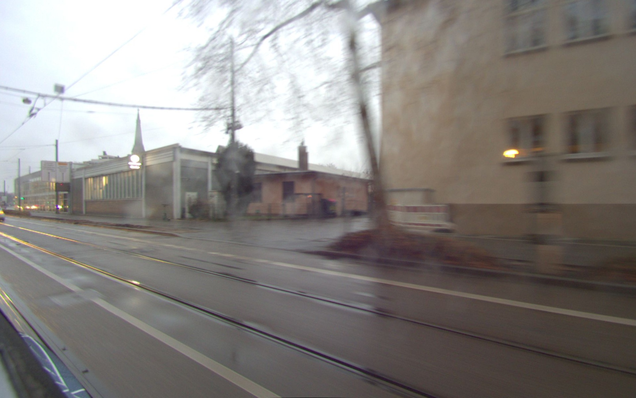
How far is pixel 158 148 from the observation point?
28.1 metres

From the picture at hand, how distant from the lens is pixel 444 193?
20.0 metres

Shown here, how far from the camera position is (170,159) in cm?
2685

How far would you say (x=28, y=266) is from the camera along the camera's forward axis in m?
7.90

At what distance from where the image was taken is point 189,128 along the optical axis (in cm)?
1283

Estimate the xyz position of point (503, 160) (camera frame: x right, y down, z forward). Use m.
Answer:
(6.82, -1.29, 11.80)

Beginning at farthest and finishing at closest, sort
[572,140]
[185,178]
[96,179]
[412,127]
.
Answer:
[96,179] → [185,178] → [412,127] → [572,140]

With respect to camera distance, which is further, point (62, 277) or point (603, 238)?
point (62, 277)

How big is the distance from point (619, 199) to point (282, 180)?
19.6m

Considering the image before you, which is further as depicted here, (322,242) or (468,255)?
(322,242)

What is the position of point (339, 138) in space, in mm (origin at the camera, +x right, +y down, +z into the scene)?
(998, -2196, 12549)

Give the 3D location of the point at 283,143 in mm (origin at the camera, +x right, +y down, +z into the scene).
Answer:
(-1134, -2010, 12548)

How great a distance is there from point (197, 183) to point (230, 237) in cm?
1596

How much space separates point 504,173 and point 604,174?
2.73 m

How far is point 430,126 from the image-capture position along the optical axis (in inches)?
804

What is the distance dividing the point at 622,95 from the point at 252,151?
63.9 feet

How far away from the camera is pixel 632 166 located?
10148 mm

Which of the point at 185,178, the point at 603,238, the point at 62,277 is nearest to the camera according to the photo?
the point at 603,238

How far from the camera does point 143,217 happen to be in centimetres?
2983

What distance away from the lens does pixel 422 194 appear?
1621cm

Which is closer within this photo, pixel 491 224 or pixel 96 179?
pixel 491 224

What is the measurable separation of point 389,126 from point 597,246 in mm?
13264

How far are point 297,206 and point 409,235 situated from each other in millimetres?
17197
